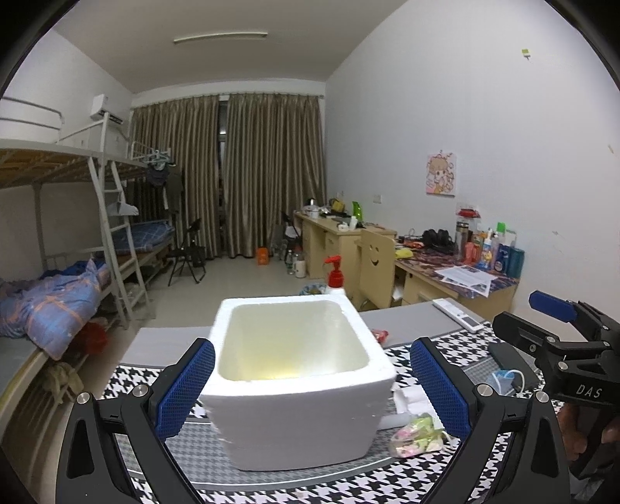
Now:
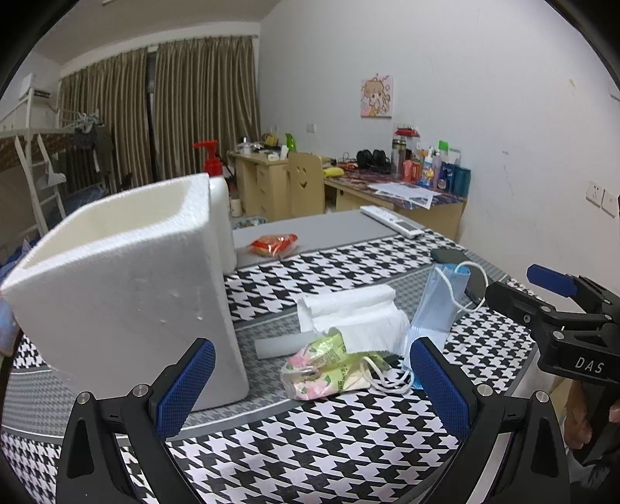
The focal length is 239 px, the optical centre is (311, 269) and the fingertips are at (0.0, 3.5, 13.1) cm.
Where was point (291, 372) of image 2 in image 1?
[396, 440]
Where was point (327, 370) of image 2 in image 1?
[418, 439]
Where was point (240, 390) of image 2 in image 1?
[363, 452]
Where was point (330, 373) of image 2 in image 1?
[419, 440]
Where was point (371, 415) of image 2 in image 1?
[440, 466]
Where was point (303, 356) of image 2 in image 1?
[406, 431]
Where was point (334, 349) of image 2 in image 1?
[425, 426]
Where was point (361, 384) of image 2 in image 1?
[436, 447]
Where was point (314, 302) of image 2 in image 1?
[409, 394]
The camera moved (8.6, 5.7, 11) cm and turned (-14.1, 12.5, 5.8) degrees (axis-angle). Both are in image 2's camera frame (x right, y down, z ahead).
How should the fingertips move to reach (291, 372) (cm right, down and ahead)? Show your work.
Same point in image 1: (396, 440)
Lens distortion: too large to triangulate
Estimated depth ≈ 18.5 cm
Right of the camera ≈ -1.7 cm
Down from the camera ≈ 8.5 cm
Offset = (right, down, depth) - fingertips = (-1.7, 8.5, 18.5) - (0.0, 3.5, 13.1) = (-1.7, 5.0, 5.4) cm
Is that point where the fingertips would close? no
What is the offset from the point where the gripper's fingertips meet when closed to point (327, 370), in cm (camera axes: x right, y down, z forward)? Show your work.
Same point in image 1: (418, 439)
Lens distortion: too large to triangulate
Estimated depth ≈ 19.2 cm
Right of the camera ≈ 1.3 cm
Down from the camera ≈ 8.6 cm
Offset = (right, down, depth) - fingertips = (1.3, 8.6, 19.2) - (0.0, 3.5, 13.1) = (1.3, 5.1, 6.1) cm
Is that point where the fingertips would close? no
